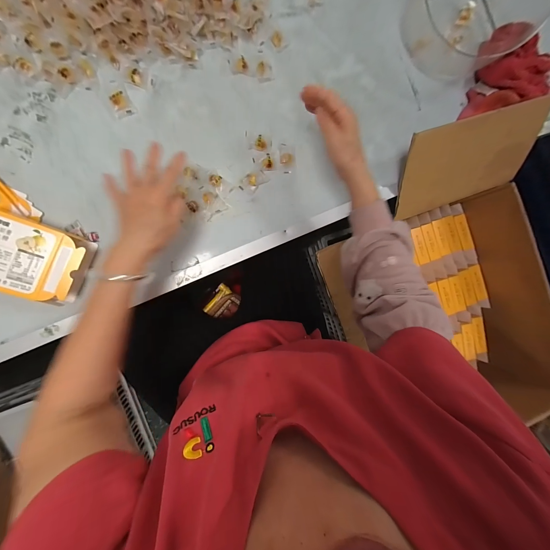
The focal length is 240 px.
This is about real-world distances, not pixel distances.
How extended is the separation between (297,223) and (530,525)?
1.318 feet

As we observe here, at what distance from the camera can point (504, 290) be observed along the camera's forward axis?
68.8 cm

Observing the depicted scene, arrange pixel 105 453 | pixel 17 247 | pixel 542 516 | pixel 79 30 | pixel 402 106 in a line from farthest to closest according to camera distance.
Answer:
pixel 402 106
pixel 79 30
pixel 17 247
pixel 105 453
pixel 542 516

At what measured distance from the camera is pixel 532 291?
610mm

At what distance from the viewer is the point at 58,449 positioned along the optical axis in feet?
0.773

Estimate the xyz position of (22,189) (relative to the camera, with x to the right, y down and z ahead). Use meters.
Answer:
(-0.397, -0.134, 0.380)

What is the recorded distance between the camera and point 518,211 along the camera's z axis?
0.581 meters

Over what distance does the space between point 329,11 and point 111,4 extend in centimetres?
37.3

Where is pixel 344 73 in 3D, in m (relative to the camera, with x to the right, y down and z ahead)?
(0.134, -0.387, 0.462)

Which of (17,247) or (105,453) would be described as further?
(17,247)

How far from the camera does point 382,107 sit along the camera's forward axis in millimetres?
466

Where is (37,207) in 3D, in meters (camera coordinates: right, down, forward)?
(-0.376, -0.107, 0.382)

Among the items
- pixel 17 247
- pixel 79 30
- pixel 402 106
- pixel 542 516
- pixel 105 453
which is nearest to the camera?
pixel 542 516

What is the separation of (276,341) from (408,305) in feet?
0.695

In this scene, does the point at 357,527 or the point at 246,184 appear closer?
the point at 357,527

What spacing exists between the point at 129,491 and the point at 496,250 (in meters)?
0.896

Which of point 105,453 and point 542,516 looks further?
point 105,453

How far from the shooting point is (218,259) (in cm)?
42.3

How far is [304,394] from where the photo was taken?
253 mm

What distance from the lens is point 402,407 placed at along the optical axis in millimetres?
211

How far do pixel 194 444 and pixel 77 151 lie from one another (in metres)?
0.473

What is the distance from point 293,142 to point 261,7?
0.226 meters

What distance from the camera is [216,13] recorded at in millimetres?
403
